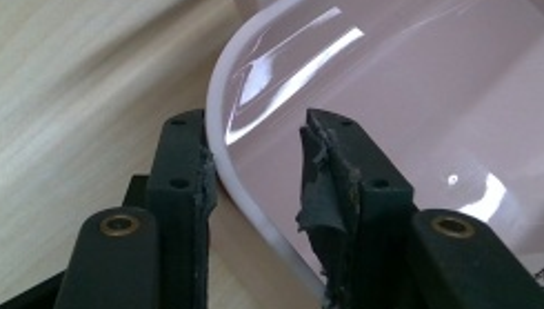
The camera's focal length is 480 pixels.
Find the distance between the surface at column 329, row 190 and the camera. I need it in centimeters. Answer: approx. 9 cm
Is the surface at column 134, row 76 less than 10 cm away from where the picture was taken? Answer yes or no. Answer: no
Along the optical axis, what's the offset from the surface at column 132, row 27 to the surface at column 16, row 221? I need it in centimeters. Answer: approx. -3 cm
